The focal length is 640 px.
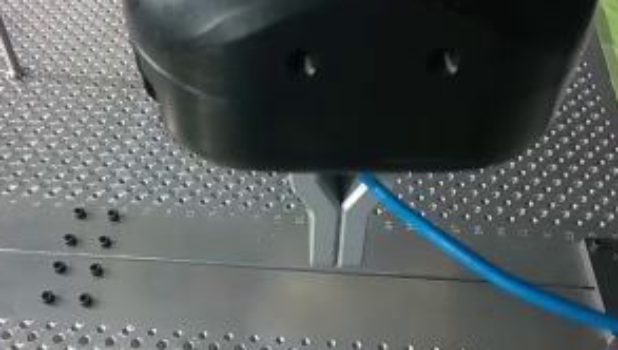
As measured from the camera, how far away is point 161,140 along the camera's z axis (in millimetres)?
643

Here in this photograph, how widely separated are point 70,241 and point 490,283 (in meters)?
0.359

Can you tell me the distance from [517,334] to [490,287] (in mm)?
46

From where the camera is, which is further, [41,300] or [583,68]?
[583,68]

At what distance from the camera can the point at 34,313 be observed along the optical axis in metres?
0.497

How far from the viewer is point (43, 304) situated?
1.648 ft

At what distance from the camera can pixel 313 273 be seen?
1.759 ft

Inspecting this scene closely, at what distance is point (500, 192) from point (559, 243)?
71mm

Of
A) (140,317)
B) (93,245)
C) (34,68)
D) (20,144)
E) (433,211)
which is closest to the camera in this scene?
(140,317)

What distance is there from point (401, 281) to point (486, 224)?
0.104 m

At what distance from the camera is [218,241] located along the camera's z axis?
55.5 cm

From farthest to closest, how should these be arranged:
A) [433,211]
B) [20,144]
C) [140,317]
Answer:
[20,144], [433,211], [140,317]

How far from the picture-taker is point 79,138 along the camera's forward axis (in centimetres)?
63.9

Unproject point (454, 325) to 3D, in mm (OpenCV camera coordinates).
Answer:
(115, 120, 505)

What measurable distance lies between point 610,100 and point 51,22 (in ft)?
2.119

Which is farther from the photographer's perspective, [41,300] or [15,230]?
[15,230]

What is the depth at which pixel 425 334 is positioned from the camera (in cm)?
49.9

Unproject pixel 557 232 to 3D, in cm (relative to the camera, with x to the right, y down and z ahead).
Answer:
(22.2, 5.2, 57.8)

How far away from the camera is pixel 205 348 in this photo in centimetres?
48.1

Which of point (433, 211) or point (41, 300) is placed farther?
point (433, 211)

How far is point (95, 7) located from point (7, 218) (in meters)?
0.343

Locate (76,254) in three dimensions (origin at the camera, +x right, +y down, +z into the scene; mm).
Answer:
(-198, 67, 539)

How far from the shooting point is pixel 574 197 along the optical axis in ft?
1.999
